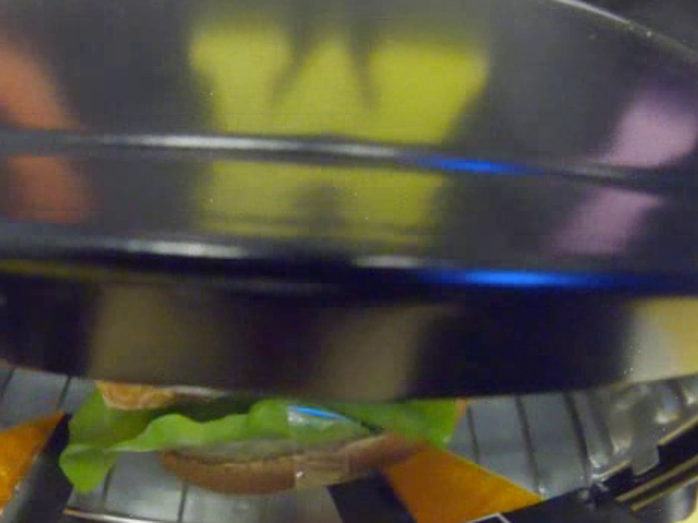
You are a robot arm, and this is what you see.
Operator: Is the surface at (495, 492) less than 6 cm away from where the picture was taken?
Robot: no
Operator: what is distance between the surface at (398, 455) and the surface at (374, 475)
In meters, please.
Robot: 0.009 m
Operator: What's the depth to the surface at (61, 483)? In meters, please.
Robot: 0.099 m
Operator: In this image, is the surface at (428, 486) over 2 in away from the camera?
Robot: yes
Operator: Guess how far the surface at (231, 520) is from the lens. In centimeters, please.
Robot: 13.9 cm
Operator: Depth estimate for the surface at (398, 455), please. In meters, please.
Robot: 0.119 m
